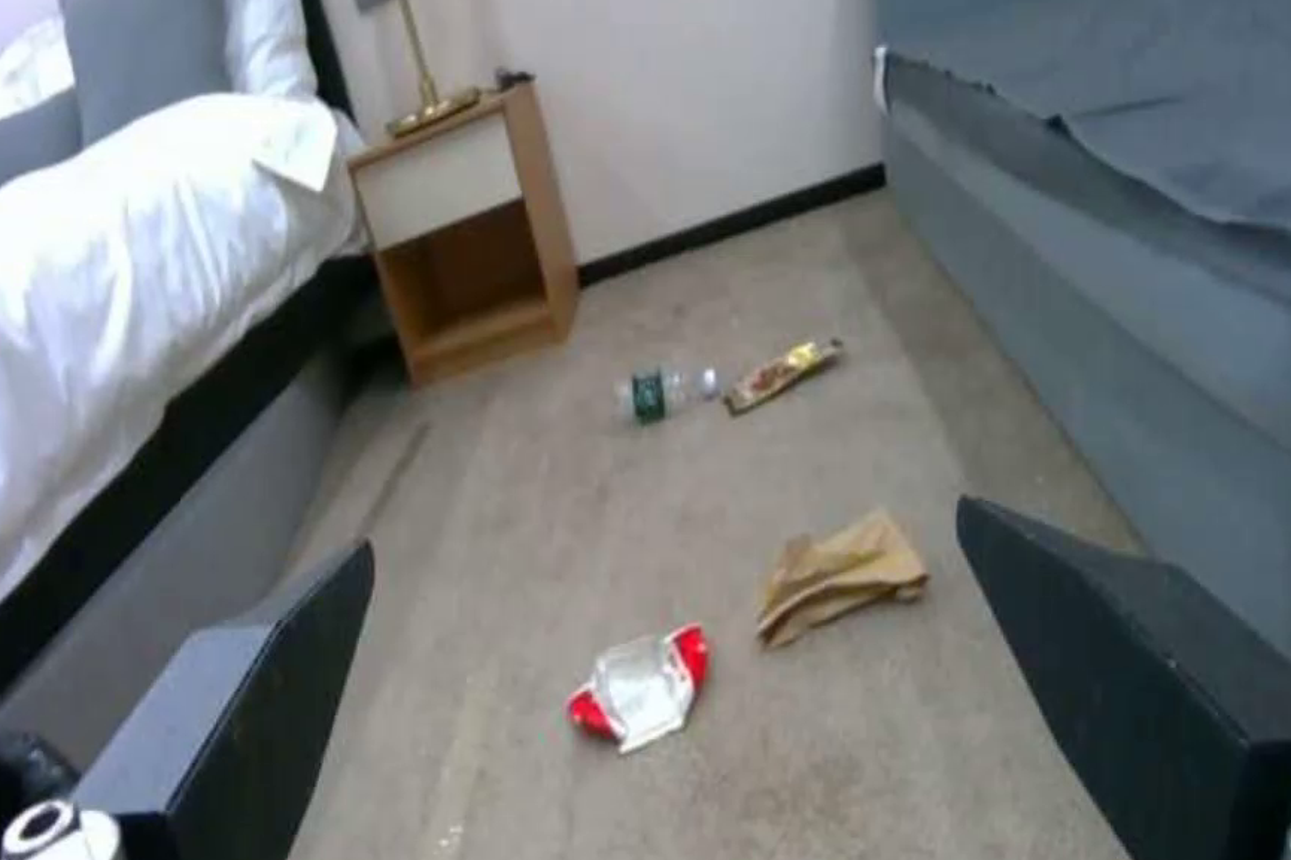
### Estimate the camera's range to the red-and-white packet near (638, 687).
about 30.5 inches

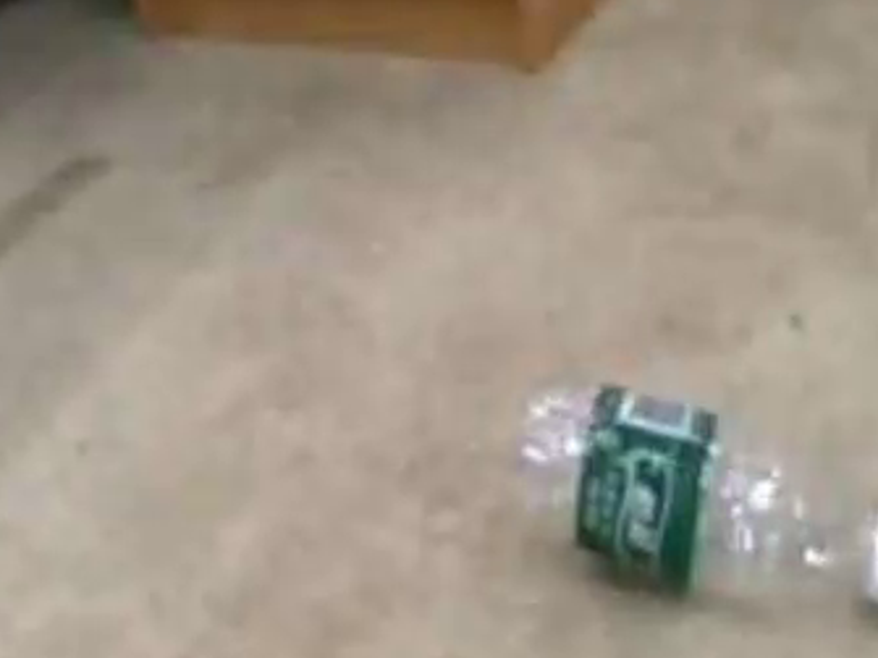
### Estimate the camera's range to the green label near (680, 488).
about 22.1 inches

